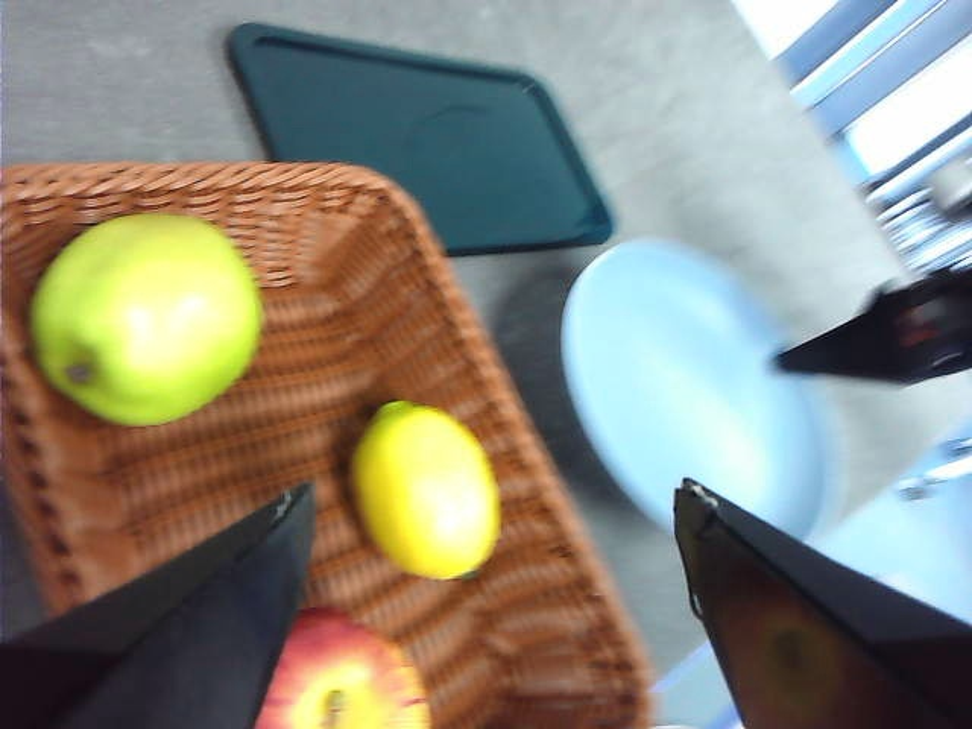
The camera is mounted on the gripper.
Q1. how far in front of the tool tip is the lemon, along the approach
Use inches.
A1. 5.6

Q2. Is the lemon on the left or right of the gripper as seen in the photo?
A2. left

